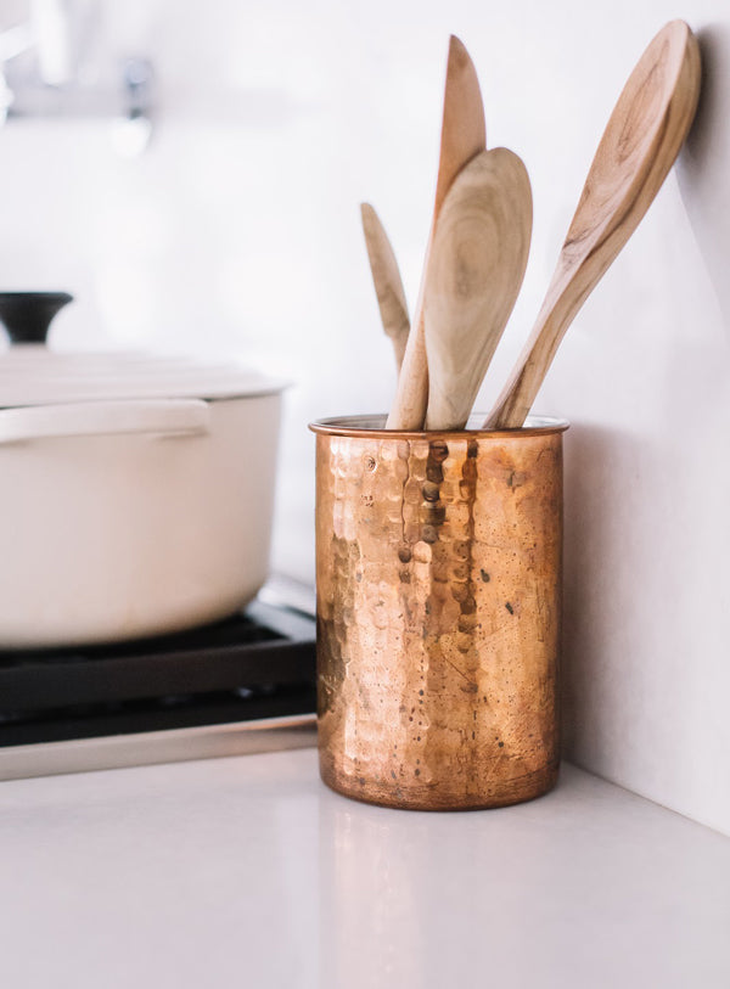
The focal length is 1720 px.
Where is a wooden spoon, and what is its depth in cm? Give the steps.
Location: (612, 200)
Edges: (503, 426), (689, 28)
Size in pixels = √((689 − 503)² + (426 − 28)²) = 439 px
True size ≈ 19.7 cm
Depth = focal length × true size / size in pixels = 1720 × 19.7 / 439 = 77.2 cm
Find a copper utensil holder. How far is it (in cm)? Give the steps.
Location: (438, 613)
Edges: (434, 434), (442, 807)
Size in pixels = √((442 − 434)² + (807 − 434)²) = 373 px
True size ≈ 17.2 cm
Depth = focal length × true size / size in pixels = 1720 × 17.2 / 373 = 79.3 cm
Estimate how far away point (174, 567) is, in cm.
93.7
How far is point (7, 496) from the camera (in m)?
0.89
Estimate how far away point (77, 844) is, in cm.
78.6
